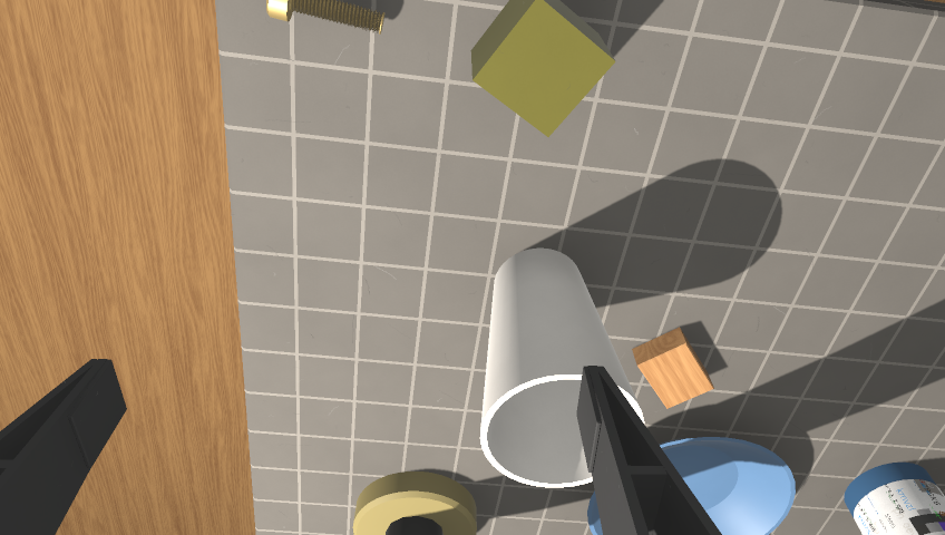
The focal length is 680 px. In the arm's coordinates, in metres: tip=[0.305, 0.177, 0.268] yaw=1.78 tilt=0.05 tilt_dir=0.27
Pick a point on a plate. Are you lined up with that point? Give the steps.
Plate: pixel (729, 484)
Going straight down, the gripper lands at: (412, 60)
Gap right in the picture ≈ 0.221 m
Gap up in the picture ≈ -0.301 m
Picture right, in the arm's axes = (cos(yaw), sin(yaw)) = (cos(1.78), sin(1.78)) = (-0.208, 0.978)
Picture up, in the arm's axes = (-sin(yaw), cos(yaw)) = (-0.978, -0.208)
Move = gap right × picture right + gap up × picture up = 0.221 × (-0.208, 0.978) + (-0.301) × (-0.978, -0.208) = (0.248, 0.279) m
New position = tip + move = (0.305, 0.177) + (0.248, 0.279) = (0.553, 0.456) m
Distance to move = √(0.248² + 0.279²) = 0.373 m
Lined up (within 0.02 m)? 0.373 ≥ 0.02, so no
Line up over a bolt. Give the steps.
Bolt: pixel (328, 12)
Going straight down, the gripper lands at: (412, 60)
Gap right in the picture ≈ -0.035 m
Gap up in the picture ≈ 0.024 m
Picture right, in the arm's axes = (cos(yaw), sin(yaw)) = (cos(1.78), sin(1.78)) = (-0.208, 0.978)
Picture up, in the arm's axes = (-sin(yaw), cos(yaw)) = (-0.978, -0.208)
Move = gap right × picture right + gap up × picture up = -0.035 × (-0.208, 0.978) + 0.024 × (-0.978, -0.208) = (-0.016, -0.039) m
New position = tip + move = (0.305, 0.177) + (-0.016, -0.039) = (0.289, 0.138) m
Distance to move = √((-0.016)² + (-0.039)²) = 0.042 m
Lined up before moving (within 0.02 m)? 0.042 ≥ 0.02, so no
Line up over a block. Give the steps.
Block: pixel (539, 60)
Going straight down, the gripper lands at: (412, 60)
Gap right in the picture ≈ 0.055 m
Gap up in the picture ≈ 0.014 m
Picture right, in the arm's axes = (cos(yaw), sin(yaw)) = (cos(1.78), sin(1.78)) = (-0.208, 0.978)
Picture up, in the arm's axes = (-sin(yaw), cos(yaw)) = (-0.978, -0.208)
Move = gap right × picture right + gap up × picture up = 0.055 × (-0.208, 0.978) + 0.014 × (-0.978, -0.208) = (-0.025, 0.051) m
New position = tip + move = (0.305, 0.177) + (-0.025, 0.051) = (0.280, 0.228) m
Distance to move = √((-0.025)² + 0.051²) = 0.057 m
Lined up before moving (within 0.02 m)? 0.057 ≥ 0.02, so no
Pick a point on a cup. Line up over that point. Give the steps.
Cup: pixel (535, 350)
Going straight down, the gripper lands at: (412, 60)
Gap right in the picture ≈ 0.057 m
Gap up in the picture ≈ -0.097 m
Picture right, in the arm's axes = (cos(yaw), sin(yaw)) = (cos(1.78), sin(1.78)) = (-0.208, 0.978)
Picture up, in the arm's axes = (-sin(yaw), cos(yaw)) = (-0.978, -0.208)
Move = gap right × picture right + gap up × picture up = 0.057 × (-0.208, 0.978) + (-0.097) × (-0.978, -0.208) = (0.083, 0.076) m
New position = tip + move = (0.305, 0.177) + (0.083, 0.076) = (0.388, 0.253) m
Distance to move = √(0.083² + 0.076²) = 0.113 m
Lined up before moving (within 0.02 m)? 0.113 ≥ 0.02, so no
